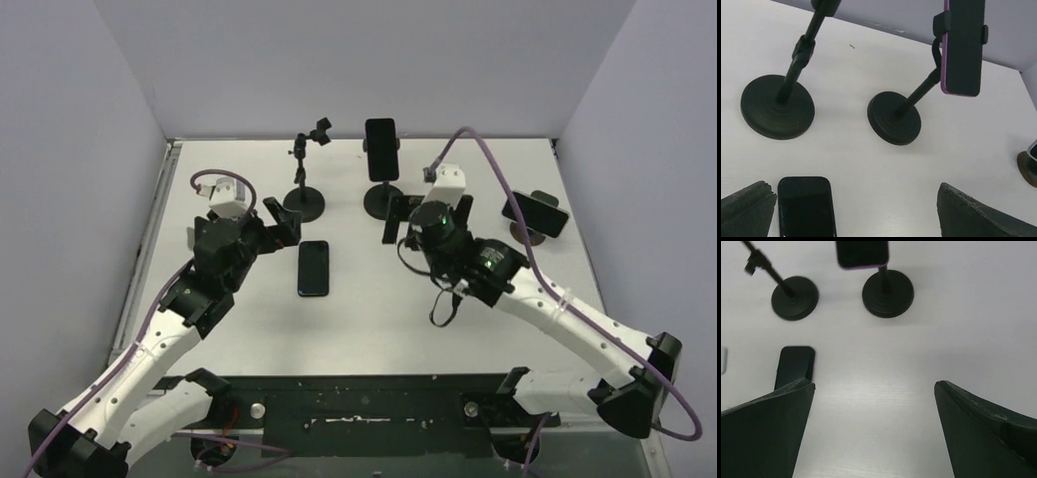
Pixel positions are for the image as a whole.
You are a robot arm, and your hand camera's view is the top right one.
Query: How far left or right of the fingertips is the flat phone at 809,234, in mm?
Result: left: 67
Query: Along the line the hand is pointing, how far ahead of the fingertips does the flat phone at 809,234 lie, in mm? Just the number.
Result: 69
